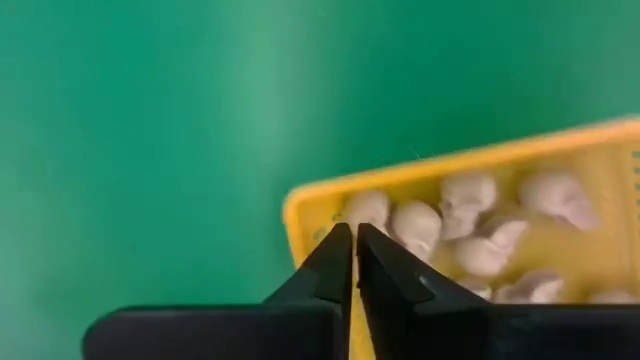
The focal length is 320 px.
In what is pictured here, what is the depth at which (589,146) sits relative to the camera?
0.401 ft

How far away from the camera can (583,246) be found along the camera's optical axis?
0.128 meters

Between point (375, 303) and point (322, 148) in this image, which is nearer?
point (375, 303)

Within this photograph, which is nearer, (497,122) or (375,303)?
(375,303)

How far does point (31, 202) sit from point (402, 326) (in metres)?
0.151

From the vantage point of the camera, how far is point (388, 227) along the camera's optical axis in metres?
0.127

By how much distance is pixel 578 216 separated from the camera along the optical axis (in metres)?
0.122

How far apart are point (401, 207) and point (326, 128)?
4.2 centimetres

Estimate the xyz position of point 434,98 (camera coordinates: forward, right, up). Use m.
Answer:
(0.122, 0.042, 0.032)

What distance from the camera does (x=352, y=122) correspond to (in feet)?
0.407

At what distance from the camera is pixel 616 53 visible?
118 millimetres

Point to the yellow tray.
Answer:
[299, 200]

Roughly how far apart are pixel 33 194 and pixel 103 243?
3.4cm

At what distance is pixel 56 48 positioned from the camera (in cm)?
12.5

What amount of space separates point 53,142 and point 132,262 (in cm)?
5.7

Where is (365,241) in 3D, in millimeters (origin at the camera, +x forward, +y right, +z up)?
(91, 12, -16)

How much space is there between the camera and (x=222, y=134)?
0.412ft
